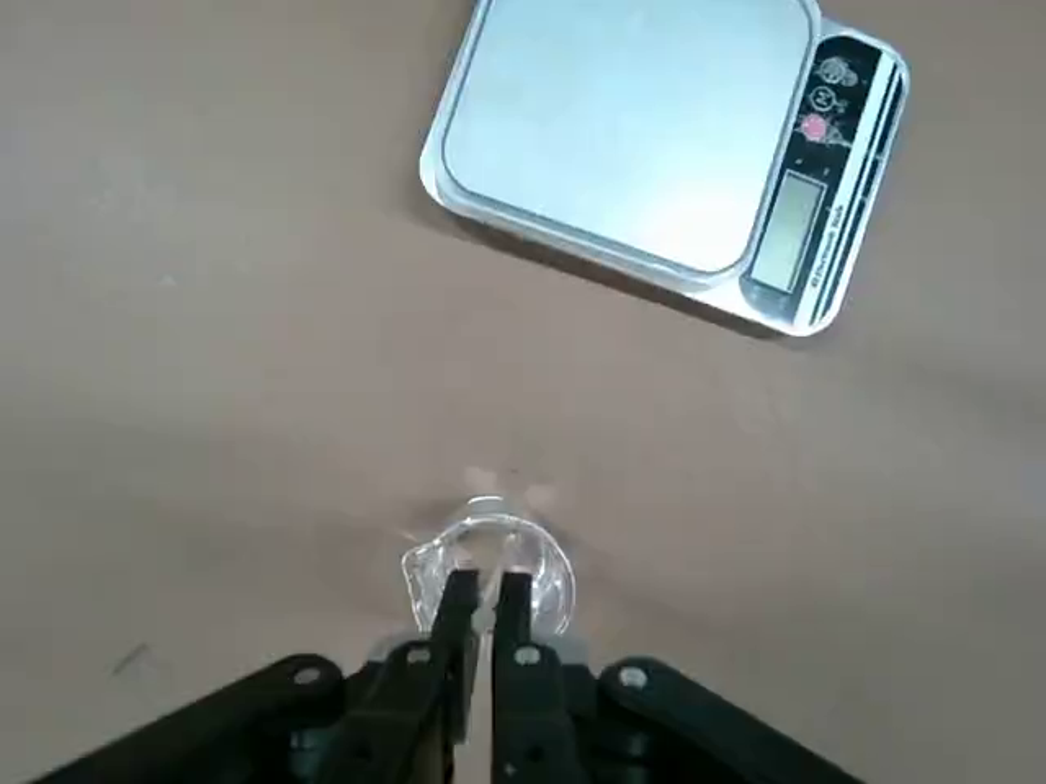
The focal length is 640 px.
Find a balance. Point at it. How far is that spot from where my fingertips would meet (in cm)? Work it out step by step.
Where the fingertips would meet: pixel (492, 606), depth ≈ 15.6 cm
Balance: pixel (630, 131), depth ≈ 27.0 cm
Forward = object depth - fingertip depth = 27.0 - 15.6 = 11.4 cm
Right of the fingertips ≈ 5.3 cm
Down from the fingertips ≈ -16.6 cm
Total distance = √(forward² + right² + down²) = √(11.4² + 5.3² + (-16.6)²) = 20.8 cm
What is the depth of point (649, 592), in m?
0.30
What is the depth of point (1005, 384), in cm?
31.6
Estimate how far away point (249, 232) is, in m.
0.29
